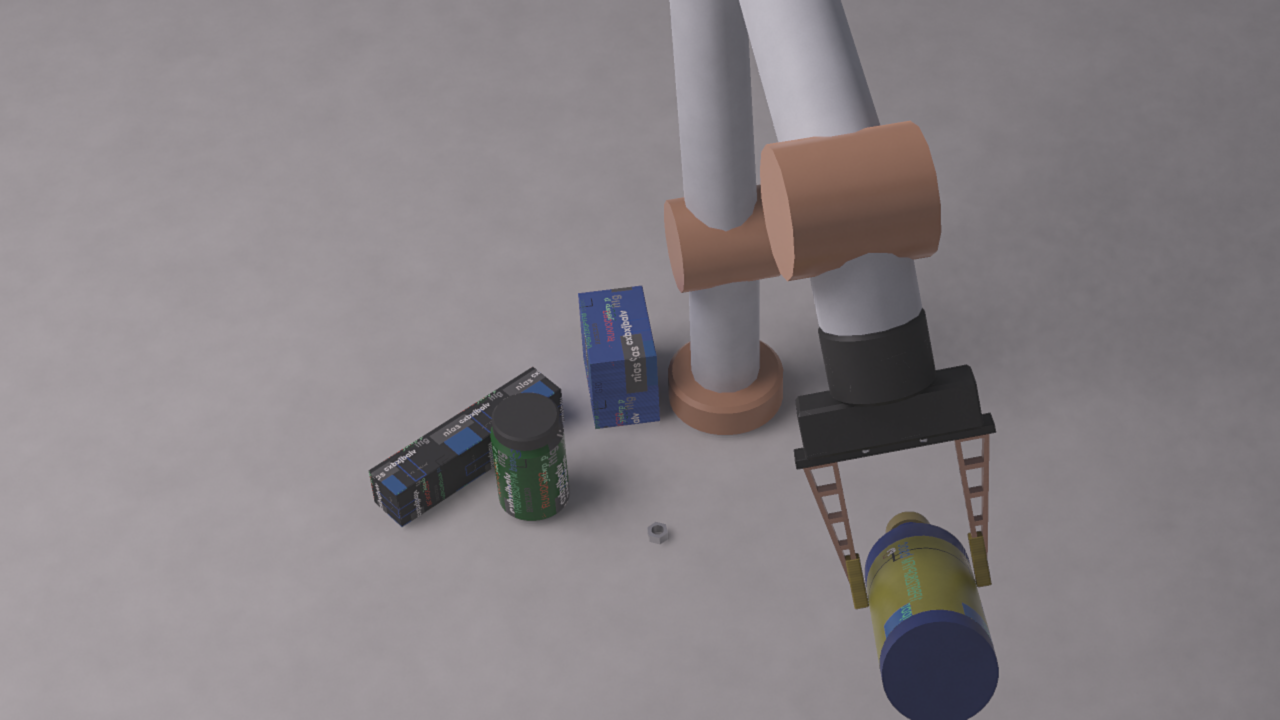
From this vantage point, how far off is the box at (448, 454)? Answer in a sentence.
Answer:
The box at (448, 454) is at a depth of 1.80 m.
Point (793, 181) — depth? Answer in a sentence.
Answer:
Along the camera's viewing axis, point (793, 181) is 1.16 m out.
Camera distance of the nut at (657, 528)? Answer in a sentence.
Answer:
The estimated depth of the nut at (657, 528) from the camera is 1.78 m.
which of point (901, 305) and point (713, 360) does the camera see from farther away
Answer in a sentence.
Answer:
As for point (901, 305) and point (713, 360), the farther away is point (713, 360).
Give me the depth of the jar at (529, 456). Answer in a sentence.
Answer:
The depth of the jar at (529, 456) is 1.74 m.
